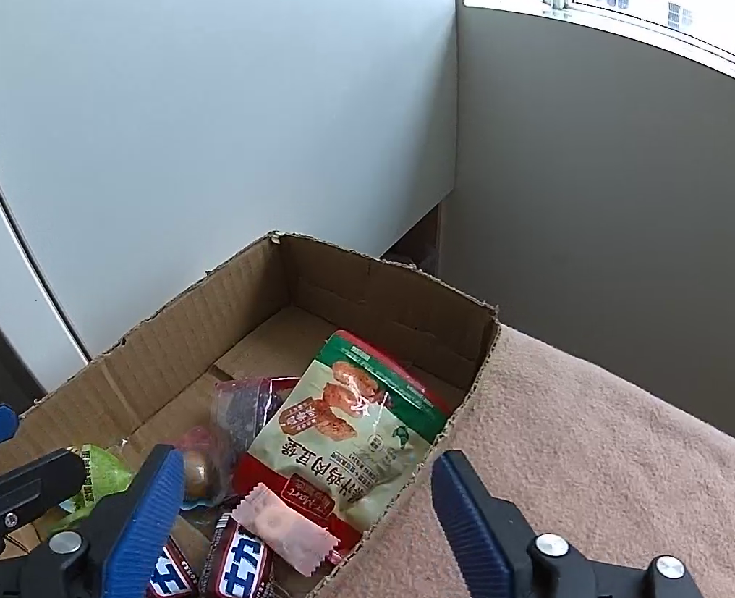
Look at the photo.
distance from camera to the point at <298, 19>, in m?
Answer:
about 0.324 m
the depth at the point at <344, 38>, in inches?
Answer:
about 15.0 in
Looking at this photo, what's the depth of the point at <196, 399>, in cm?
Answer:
about 25.7 cm
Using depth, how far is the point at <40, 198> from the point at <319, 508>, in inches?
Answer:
about 9.0 in
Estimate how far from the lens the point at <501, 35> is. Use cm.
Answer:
about 53.5 cm
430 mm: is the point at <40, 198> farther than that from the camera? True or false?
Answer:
false
